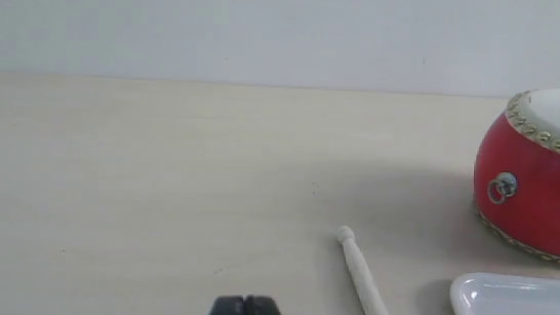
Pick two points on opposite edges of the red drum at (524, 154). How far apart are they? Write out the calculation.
True size ≈ 13.2 cm
Edge pixels: (524, 92), (524, 248)
Apparent size = 248 - 92 = 156 px
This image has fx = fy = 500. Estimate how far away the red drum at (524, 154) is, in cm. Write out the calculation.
Distance = focal length · true size / apparent size = 500 · 13.2 / 156 = 42.3 cm
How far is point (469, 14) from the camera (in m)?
0.648
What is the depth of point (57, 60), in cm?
68.8
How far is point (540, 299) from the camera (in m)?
0.377
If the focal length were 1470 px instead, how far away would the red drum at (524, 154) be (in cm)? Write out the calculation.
Distance = focal length · true size / apparent size = 1470 · 13.2 / 156 = 124.4 cm
